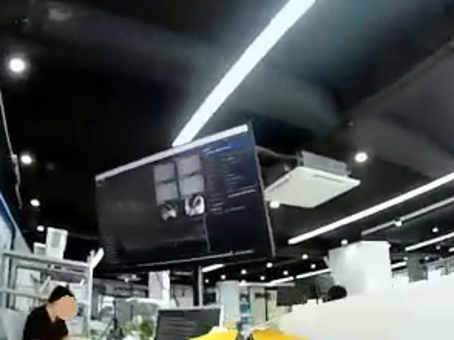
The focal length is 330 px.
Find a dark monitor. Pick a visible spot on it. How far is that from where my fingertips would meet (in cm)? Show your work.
Where the fingertips would meet: at (268, 316), depth ≈ 12.8 cm
Dark monitor: at (184, 197), depth ≈ 90.1 cm
Ahead = object depth − fingertip depth = 90.1 − 12.8 = 77.3 cm
Right of the fingertips ≈ -17.1 cm
Down from the fingertips ≈ -1.7 cm
Distance = √(ahead² + right² + down²) = √(77.3² + (-17.1)² + (-1.7)²) = 79.2 cm
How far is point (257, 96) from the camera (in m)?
2.866
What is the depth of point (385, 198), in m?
4.607
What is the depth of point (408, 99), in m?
2.832
